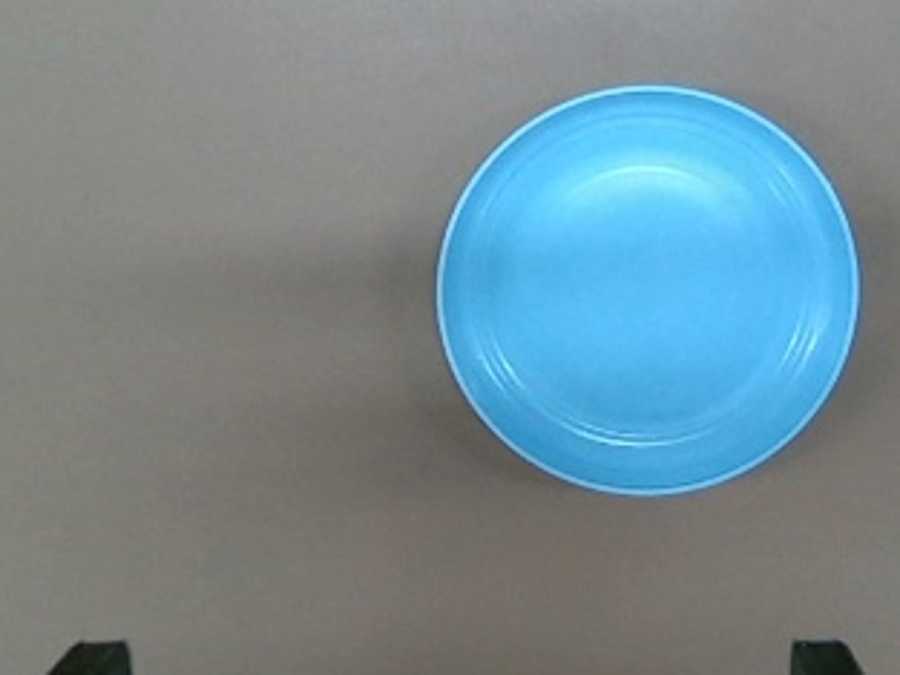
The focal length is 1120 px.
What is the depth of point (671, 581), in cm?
57.2
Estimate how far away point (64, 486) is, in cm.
57.0
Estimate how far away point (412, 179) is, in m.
0.541
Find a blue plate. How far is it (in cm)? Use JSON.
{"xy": [651, 259], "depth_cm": 54.2}
